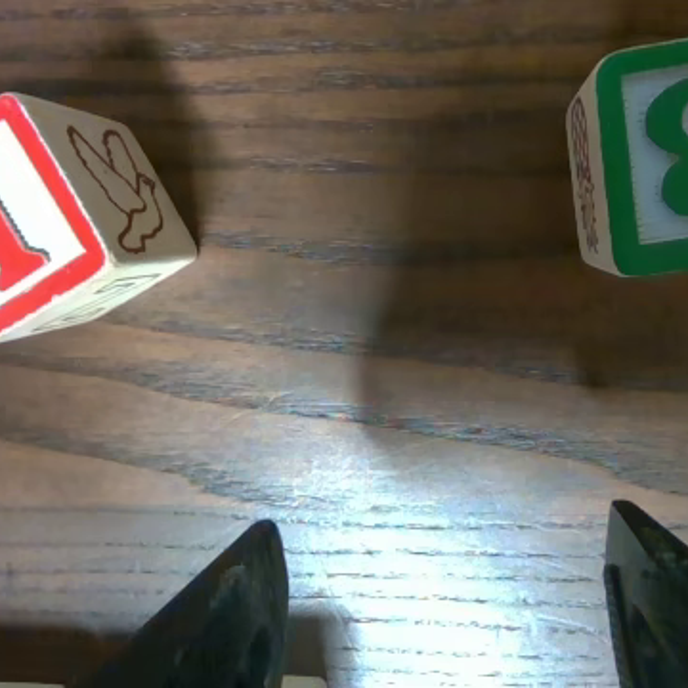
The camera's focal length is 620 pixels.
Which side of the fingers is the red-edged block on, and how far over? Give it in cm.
6.0cm to the left
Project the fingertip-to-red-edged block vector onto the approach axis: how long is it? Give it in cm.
2.1cm
